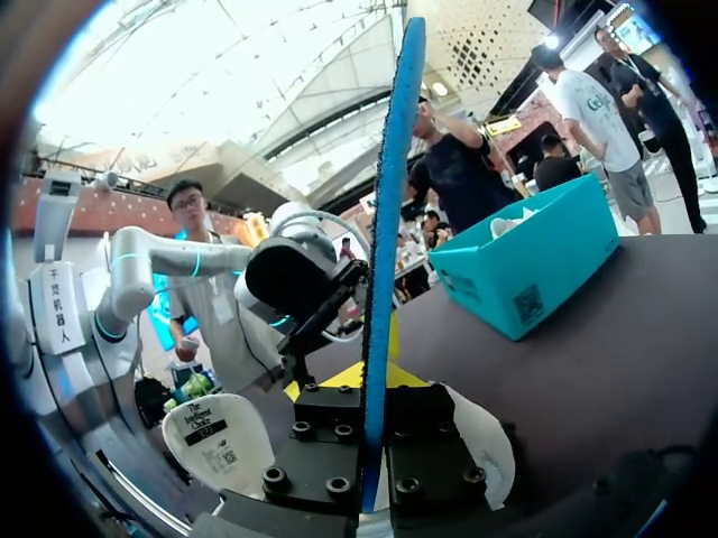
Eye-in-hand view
**Check if the point at (290, 234) is closer to camera than the point at (515, 129).**
Yep.

**What is the true 3D distance from the point at (290, 234) to the point at (269, 170), in cm? No need to be exact. Don't use digits.**
Six hundred fifty-six centimetres.

**The point at (482, 293) is how far from the camera, in cm? No need to be exact. Don't use digits.**
Thirty-two centimetres.

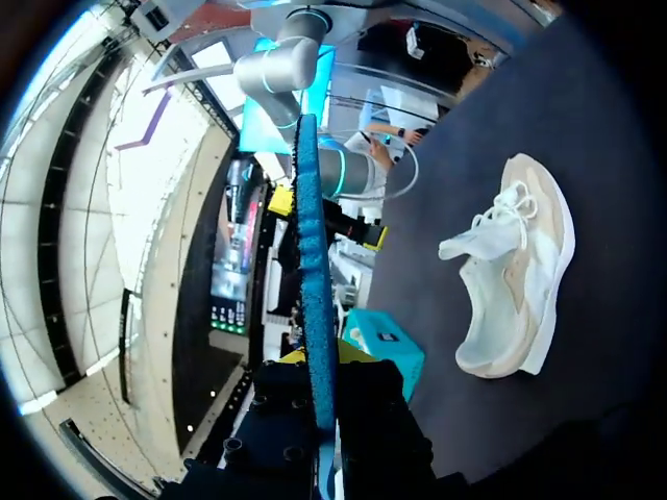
**Check if the point at (516, 288) is closer to camera than the point at (238, 404).**
Yep.

**What is the true 3D distance from the point at (182, 279) to the point at (424, 168), in cm? No need to be exact. Don't use digits.**
Six hundred twenty-two centimetres.

**The point at (278, 336) is how far from the camera, in cm? No need to be exact. Don't use digits.**
Six hundred thirty-nine centimetres.

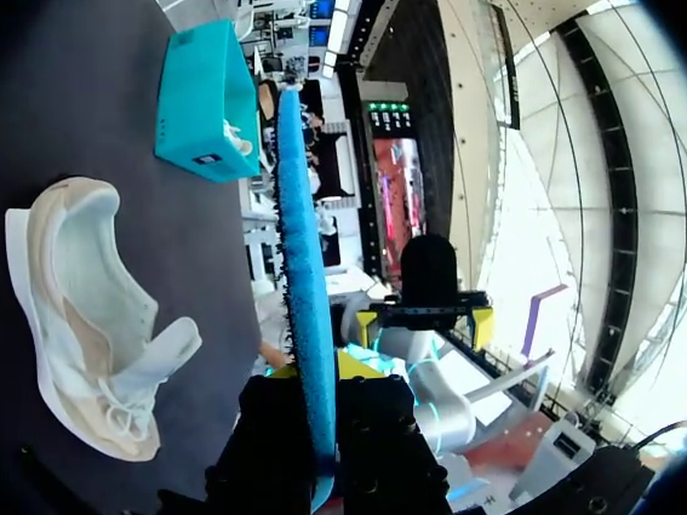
**Check if the point at (487, 86) is closer to camera than the point at (206, 139).**
Nope.

**What is the true 3D distance from the point at (421, 245) to the point at (206, 139), in cm? No need to be exact. Don't use digits.**
Thirty-seven centimetres.

**The point at (282, 326) is how far from the camera, in cm? No need to be exact. Don't use digits.**
One hundred twenty-one centimetres.

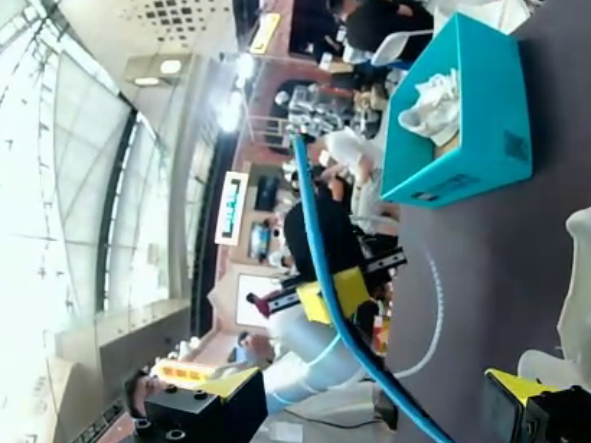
**Check if the point at (211, 42) is closer to camera than the point at (407, 227).**
Nope.

**What is the true 3D distance from the point at (188, 35) to the point at (407, 227), in cm? No need to be exact. Don't use digits.**
Six hundred thirty-eight centimetres.

**The point at (218, 432) is how far from the camera, in cm? No need to be exact. Don't use digits.**
Seven centimetres.

